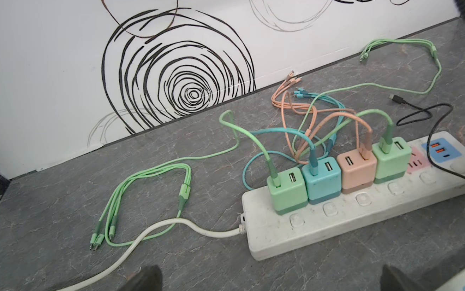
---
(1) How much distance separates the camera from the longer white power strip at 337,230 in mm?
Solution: Somewhere near 262mm.
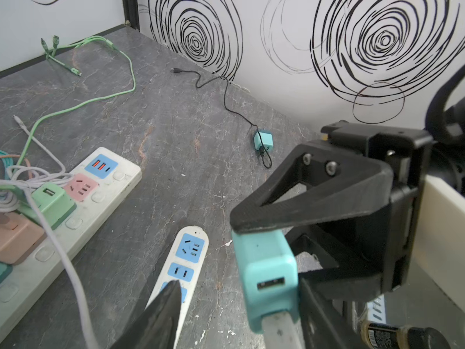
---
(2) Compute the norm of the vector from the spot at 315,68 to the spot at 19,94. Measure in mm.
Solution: I'd say 654mm.
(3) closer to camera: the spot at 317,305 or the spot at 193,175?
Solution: The spot at 317,305 sits closer.
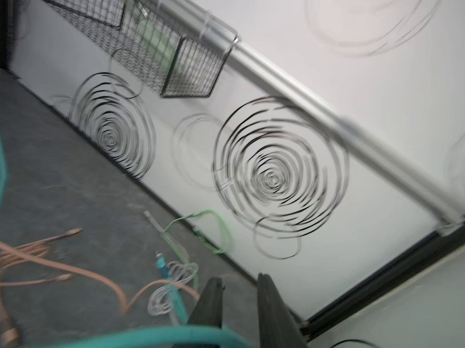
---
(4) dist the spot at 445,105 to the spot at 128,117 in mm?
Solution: roughly 713mm
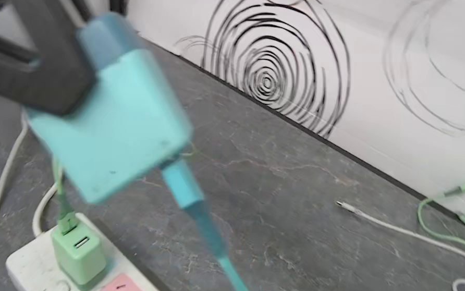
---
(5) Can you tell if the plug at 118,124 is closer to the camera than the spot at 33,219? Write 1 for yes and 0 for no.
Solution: 1
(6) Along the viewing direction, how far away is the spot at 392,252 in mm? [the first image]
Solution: The spot at 392,252 sits about 243mm away.
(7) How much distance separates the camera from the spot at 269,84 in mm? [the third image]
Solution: The spot at 269,84 sits about 376mm away.
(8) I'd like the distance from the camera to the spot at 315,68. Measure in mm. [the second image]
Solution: About 527mm.
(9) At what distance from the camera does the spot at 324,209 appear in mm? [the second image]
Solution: The depth is 93mm.
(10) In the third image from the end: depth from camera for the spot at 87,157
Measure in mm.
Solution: About 355mm from the camera.
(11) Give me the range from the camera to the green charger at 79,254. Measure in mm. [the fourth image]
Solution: Estimated at 277mm.
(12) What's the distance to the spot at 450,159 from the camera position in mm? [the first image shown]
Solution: Somewhere near 260mm.
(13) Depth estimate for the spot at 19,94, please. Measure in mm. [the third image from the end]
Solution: It's 383mm away.
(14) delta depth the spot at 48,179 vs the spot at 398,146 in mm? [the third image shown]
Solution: Just about 98mm.
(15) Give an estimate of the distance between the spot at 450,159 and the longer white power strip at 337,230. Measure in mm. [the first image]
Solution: Looks like 171mm.
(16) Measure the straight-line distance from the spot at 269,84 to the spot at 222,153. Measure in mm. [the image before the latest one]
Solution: About 197mm, straight-line.
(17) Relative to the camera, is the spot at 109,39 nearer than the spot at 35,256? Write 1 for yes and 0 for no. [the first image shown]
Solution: 0
